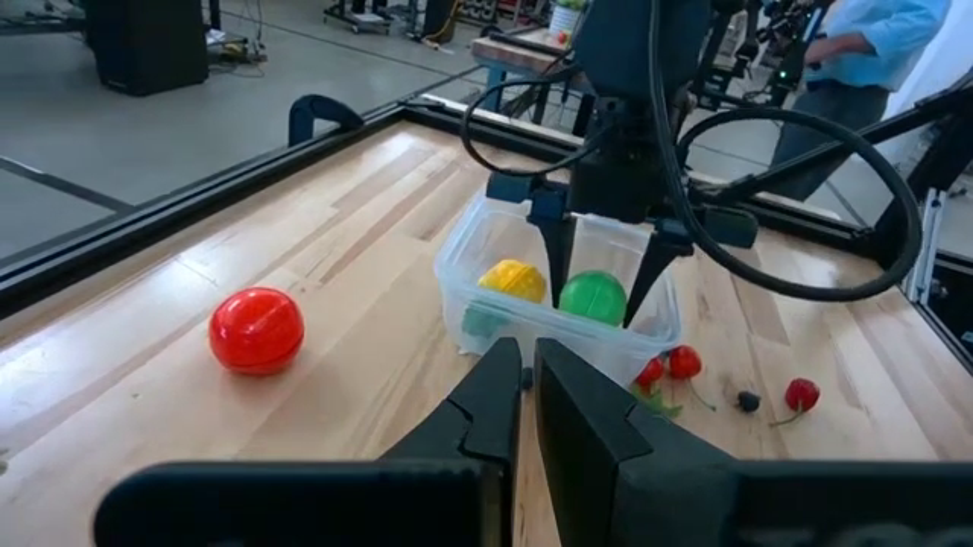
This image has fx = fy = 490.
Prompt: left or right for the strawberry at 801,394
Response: Right.

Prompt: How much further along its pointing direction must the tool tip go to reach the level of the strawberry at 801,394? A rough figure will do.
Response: 22cm.

